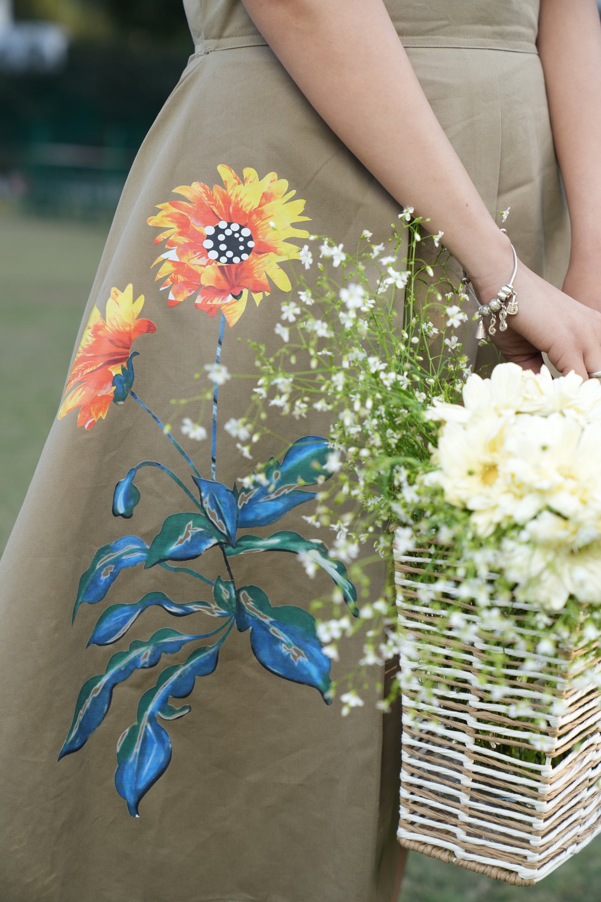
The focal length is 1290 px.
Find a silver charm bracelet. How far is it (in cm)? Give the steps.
Position in the image: (495, 305)
Edges: (481, 344), (515, 248)
Size in the image = √((515 − 481)² + (344 − 248)²) = 102 px
Actual size ≈ 7.5 cm
Distance from the camera = focal length × actual size ÷ size in the image = 1290 × 7.5 ÷ 102 = 94.9 cm
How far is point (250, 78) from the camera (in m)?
1.013
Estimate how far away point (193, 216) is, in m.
1.010
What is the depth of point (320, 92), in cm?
94.7
